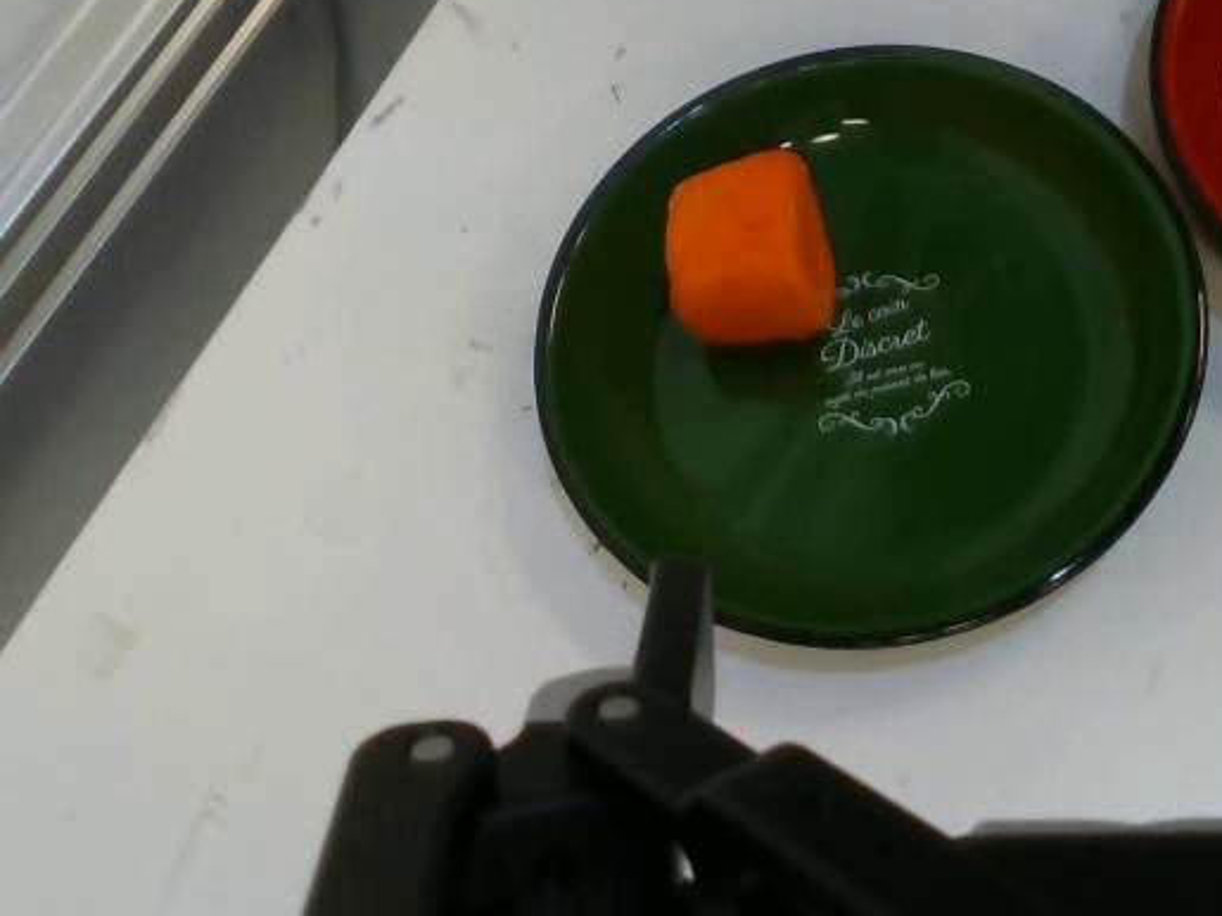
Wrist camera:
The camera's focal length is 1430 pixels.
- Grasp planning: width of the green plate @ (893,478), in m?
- Approximately 0.223 metres.
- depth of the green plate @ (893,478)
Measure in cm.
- Approximately 48.2 centimetres.
